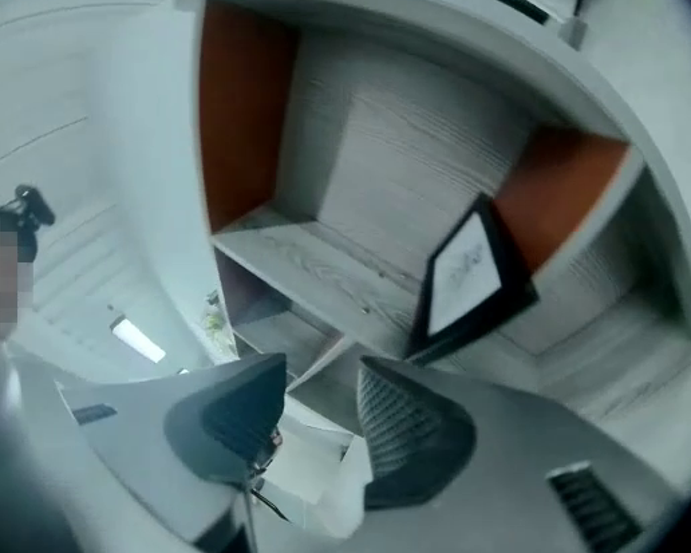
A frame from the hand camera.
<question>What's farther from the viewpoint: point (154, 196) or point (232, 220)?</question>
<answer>point (154, 196)</answer>
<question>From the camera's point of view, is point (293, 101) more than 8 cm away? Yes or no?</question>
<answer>Yes</answer>
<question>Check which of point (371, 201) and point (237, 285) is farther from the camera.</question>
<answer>point (237, 285)</answer>
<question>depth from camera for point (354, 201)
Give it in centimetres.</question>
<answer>25.0</answer>
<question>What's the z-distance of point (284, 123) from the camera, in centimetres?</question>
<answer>20.5</answer>
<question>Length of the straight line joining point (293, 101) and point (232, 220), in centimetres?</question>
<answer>17.2</answer>
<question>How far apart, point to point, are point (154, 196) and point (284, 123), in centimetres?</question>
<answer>64.2</answer>
